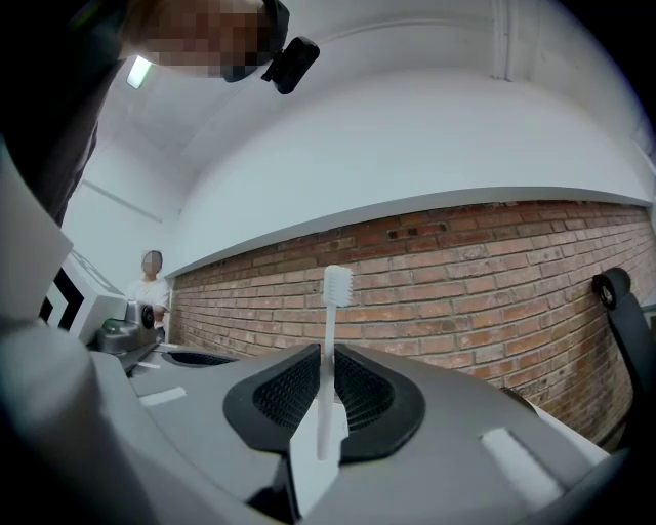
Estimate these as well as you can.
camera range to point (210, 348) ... 31.0 in
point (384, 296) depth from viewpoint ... 20.1 in
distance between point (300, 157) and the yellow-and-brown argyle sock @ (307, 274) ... not visible
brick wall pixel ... (461, 298)
